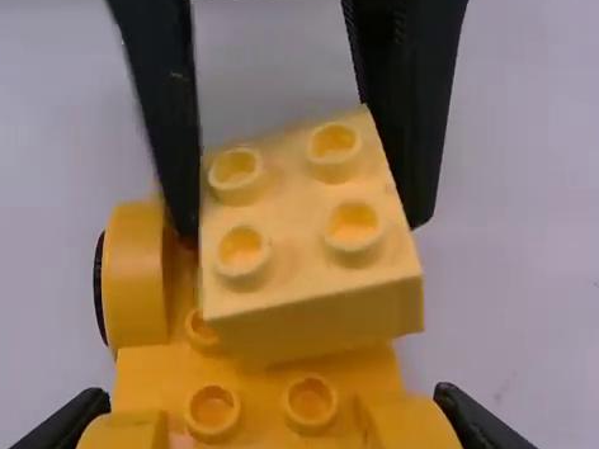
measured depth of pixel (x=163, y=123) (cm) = 8.3
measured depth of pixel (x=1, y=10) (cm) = 21.9
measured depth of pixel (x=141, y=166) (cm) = 15.3
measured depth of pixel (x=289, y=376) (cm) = 8.6
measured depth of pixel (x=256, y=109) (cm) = 17.5
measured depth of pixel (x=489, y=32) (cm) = 21.9
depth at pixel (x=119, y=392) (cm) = 8.4
